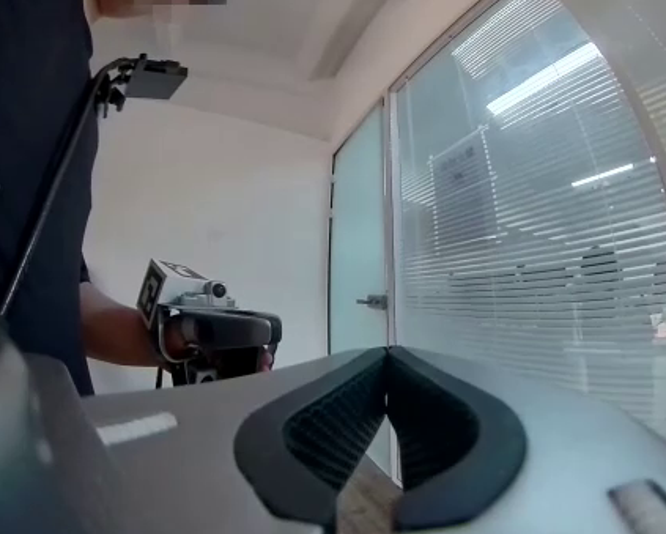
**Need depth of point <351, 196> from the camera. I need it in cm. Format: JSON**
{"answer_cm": 158.0}

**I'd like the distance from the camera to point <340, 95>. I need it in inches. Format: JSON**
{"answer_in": 74.3}

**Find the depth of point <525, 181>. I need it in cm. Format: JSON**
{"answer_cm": 53.4}

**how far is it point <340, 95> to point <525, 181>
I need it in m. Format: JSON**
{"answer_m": 1.980}

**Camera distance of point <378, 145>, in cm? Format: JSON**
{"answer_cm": 127.1}

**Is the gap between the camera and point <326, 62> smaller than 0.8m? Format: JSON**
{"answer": false}

